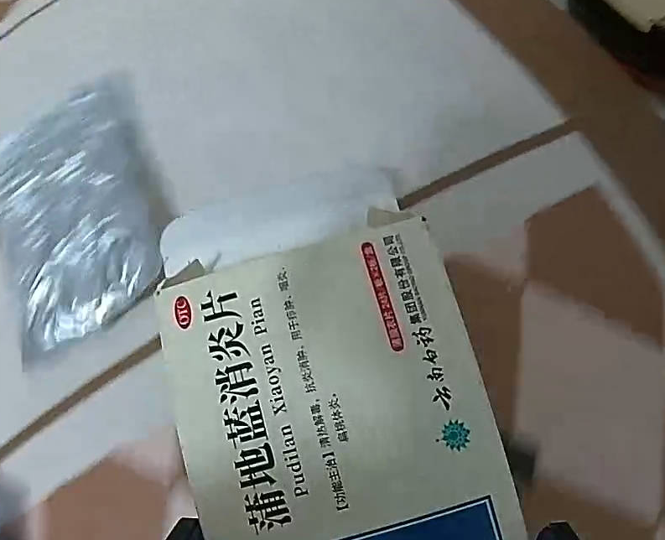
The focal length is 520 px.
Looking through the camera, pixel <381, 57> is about 0.188 meters away.
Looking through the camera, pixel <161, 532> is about 0.137 meters away.
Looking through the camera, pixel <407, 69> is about 0.185 meters away.
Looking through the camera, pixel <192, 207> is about 0.173 meters away.
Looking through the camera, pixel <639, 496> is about 0.123 meters away.
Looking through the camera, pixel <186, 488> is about 0.141 meters away.
